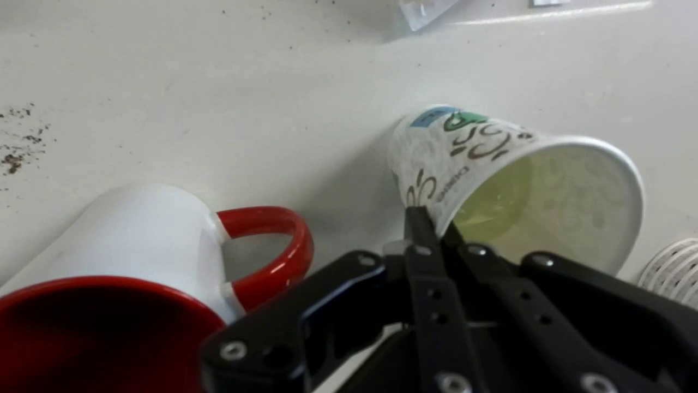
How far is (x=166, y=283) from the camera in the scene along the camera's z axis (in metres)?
0.130

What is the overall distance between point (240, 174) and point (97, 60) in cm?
8.6

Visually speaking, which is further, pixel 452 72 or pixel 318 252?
pixel 318 252

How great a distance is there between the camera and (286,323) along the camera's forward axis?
0.307ft

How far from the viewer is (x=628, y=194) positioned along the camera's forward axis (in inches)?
6.33

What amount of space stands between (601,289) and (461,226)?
0.113 meters

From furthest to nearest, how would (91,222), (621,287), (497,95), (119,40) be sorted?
(497,95) → (119,40) → (91,222) → (621,287)

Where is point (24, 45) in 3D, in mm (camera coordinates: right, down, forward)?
(-148, -69, 180)

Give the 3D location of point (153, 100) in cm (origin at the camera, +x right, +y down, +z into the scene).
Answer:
(-10.1, -4.9, 20.3)

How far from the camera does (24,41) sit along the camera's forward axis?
0.589 ft

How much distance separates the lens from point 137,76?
0.197 metres

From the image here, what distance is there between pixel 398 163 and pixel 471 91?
80mm

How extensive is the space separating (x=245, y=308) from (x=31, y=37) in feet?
0.511

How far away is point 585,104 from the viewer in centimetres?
28.1

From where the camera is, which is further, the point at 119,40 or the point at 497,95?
the point at 497,95

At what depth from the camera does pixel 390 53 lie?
228 millimetres

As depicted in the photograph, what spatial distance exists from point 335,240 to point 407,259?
14.4 centimetres

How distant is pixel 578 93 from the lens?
27.6 centimetres

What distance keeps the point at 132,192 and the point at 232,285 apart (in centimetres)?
8.7

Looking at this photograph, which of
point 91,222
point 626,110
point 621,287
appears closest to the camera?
point 621,287

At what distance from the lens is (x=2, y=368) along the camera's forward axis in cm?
13.4

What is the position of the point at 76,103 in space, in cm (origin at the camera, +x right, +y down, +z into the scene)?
(-13.4, -4.6, 19.4)

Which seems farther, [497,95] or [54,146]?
[497,95]
